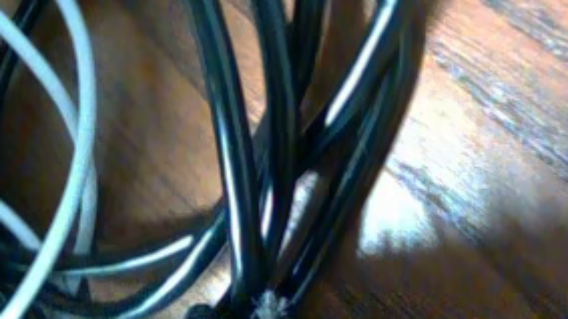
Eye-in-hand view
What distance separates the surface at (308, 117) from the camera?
~9.7 cm
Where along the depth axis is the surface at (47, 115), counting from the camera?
~12.7 cm
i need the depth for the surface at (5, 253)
~12.2 cm
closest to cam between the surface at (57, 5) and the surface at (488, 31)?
the surface at (488, 31)
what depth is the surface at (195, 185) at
~10.8 cm
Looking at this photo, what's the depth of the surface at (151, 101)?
~11.2 cm
